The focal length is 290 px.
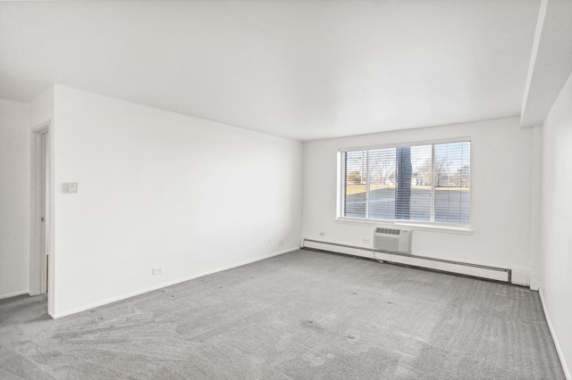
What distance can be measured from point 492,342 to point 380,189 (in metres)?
3.60

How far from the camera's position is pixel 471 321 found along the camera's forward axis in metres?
3.17

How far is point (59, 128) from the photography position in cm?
320

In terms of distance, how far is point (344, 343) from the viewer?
8.89 feet

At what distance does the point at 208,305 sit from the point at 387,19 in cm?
339

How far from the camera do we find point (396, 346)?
268cm

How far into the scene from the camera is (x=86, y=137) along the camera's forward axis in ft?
11.2

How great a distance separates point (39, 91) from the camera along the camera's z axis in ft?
11.2

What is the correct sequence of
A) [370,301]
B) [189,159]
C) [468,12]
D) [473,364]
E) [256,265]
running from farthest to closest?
1. [256,265]
2. [189,159]
3. [370,301]
4. [473,364]
5. [468,12]

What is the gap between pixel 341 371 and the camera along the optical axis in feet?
7.55

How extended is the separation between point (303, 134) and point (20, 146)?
14.5 feet

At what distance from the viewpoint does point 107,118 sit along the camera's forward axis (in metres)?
3.60

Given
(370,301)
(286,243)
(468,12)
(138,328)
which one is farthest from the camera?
(286,243)

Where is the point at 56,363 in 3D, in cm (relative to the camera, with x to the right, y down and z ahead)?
(-185, 140, 238)

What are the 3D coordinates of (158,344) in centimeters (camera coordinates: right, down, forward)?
(-115, 140, 266)

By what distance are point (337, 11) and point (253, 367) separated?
2626 mm

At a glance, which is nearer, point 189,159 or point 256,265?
point 189,159

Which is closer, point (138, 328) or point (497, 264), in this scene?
point (138, 328)

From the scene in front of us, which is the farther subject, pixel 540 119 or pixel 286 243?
pixel 286 243

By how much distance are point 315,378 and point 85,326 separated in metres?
2.39

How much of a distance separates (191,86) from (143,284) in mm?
2677

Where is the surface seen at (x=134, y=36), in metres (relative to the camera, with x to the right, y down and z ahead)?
(-1.09, -1.11, 2.13)

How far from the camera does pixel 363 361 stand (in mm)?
2436
